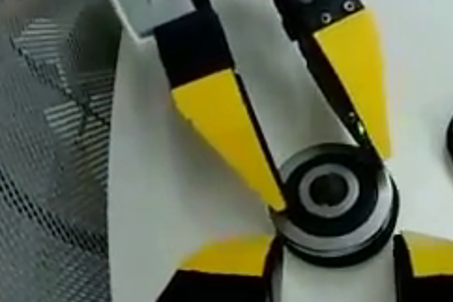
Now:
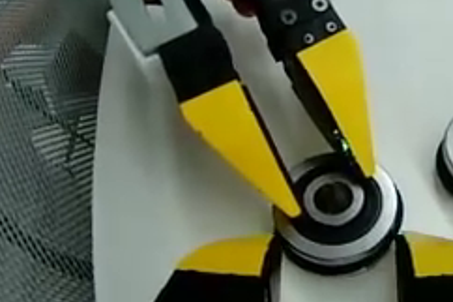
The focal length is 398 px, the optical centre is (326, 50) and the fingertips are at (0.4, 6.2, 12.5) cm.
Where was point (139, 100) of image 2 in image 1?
[142, 80]
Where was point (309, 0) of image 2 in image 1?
out of view
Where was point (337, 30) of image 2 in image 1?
[355, 10]
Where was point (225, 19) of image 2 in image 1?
out of view
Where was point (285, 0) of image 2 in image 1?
out of view
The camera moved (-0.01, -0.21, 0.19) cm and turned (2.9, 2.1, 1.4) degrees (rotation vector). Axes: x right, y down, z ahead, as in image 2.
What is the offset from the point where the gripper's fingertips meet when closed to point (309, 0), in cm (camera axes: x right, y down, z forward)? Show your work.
Match in image 1: out of view, so can't triangulate
Depth by eye: about 13.9 cm
Right of the camera = (x - centre x) * depth / focal length = (309 - 326) * 13.9 / 398 = -0.6 cm
Down from the camera = (y - centre y) * depth / focal length = (0 - 50) * 13.9 / 398 = -1.7 cm
Offset = (right, down, depth) - fingertips = (-0.6, -1.7, 13.9) - (0.4, 6.2, 12.5) = (-1.0, -7.9, 1.4) cm
Would the fingertips close on that exact spot? no
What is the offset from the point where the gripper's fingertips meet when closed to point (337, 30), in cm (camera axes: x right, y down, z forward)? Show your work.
Match in image 1: (355, 10)
Lens distortion: small
Corrected for the turn = (355, 10) rotated by (-2.9, -2.1, -1.4) degrees = (340, 30)
Parallax in x = 340 - 337 = 3 px, too small to triangulate
Depth by eye: about 13.6 cm
Right of the camera = (x - centre x) * depth / focal length = (337 - 326) * 13.6 / 398 = 0.4 cm
Down from the camera = (y - centre y) * depth / focal length = (30 - 50) * 13.6 / 398 = -0.7 cm
Offset = (right, down, depth) - fingertips = (0.4, -0.7, 13.6) - (0.4, 6.2, 12.5) = (0.0, -6.9, 1.1) cm
Would the fingertips close on that exact spot? no
